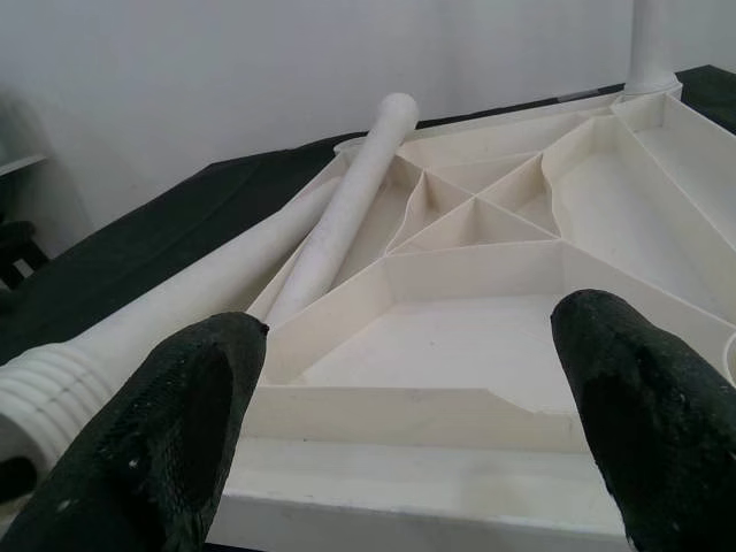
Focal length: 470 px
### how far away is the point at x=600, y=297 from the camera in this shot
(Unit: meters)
0.090 meters

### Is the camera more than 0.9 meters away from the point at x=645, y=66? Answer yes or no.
no

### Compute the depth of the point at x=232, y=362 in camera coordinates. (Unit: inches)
3.3 inches

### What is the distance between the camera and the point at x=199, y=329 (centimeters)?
8.3 centimeters

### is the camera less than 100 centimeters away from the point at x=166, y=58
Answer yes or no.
yes

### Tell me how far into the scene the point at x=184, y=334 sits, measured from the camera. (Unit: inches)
3.2 inches

